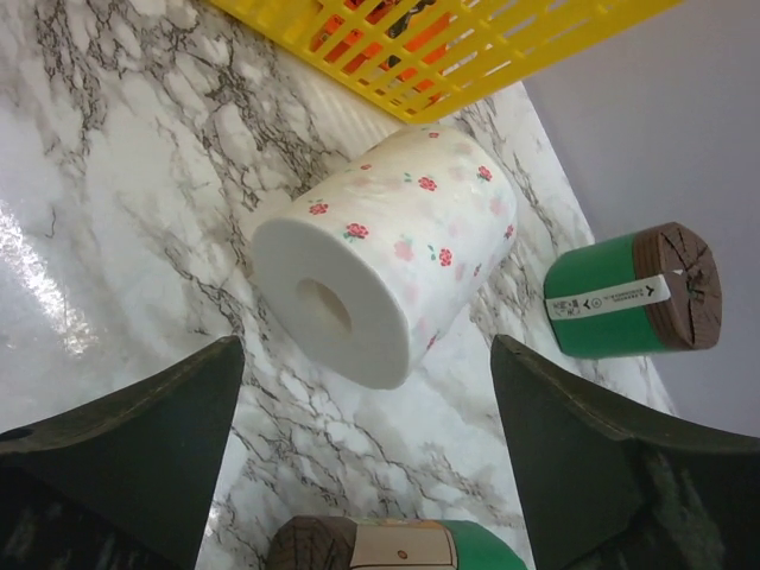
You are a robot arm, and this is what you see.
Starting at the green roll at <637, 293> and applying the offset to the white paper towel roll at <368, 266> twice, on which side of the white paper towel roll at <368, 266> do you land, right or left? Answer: left
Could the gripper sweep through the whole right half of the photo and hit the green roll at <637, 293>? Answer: yes
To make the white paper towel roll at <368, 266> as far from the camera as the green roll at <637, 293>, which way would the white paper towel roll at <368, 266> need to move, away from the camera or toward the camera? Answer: away from the camera
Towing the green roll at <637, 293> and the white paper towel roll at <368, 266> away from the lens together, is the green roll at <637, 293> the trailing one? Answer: no
